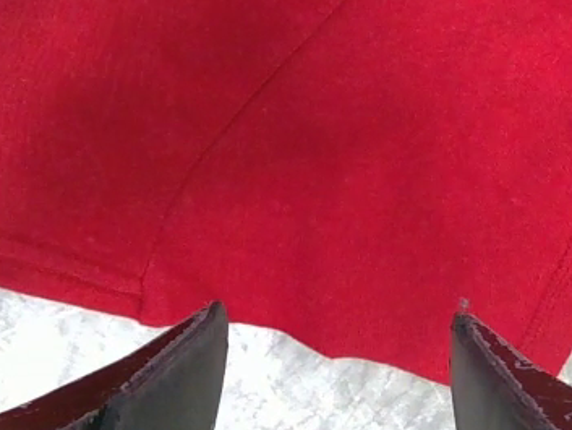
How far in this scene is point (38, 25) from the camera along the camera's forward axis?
0.178 m

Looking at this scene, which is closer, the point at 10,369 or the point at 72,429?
the point at 72,429

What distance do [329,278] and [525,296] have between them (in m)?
0.078

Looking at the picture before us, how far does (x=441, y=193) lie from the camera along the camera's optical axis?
216 mm

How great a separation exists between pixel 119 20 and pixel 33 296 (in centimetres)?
8.8

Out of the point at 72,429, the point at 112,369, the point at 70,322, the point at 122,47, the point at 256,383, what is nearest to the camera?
the point at 72,429

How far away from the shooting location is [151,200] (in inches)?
7.83

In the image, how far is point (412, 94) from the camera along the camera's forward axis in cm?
20.0

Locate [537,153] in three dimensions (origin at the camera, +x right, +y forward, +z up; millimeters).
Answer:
(89, 217, 22)

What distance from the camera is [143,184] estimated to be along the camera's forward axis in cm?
19.7

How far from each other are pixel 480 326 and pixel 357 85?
0.096 metres

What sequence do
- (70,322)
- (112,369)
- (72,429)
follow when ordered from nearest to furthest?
(72,429)
(112,369)
(70,322)

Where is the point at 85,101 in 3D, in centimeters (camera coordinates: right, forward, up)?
(-5.5, 18.6, 3.1)

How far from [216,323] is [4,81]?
94 mm

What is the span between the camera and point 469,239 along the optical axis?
0.223m

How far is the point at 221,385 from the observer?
0.476ft

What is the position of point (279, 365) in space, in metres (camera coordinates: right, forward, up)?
(-0.002, 0.231, -0.055)

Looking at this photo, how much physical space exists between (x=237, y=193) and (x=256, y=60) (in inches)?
1.62

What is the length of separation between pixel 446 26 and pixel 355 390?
13.6cm

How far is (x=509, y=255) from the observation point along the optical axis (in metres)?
0.228

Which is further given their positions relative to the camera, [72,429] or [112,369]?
[112,369]

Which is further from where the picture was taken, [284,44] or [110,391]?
[284,44]

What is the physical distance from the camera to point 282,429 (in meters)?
0.241
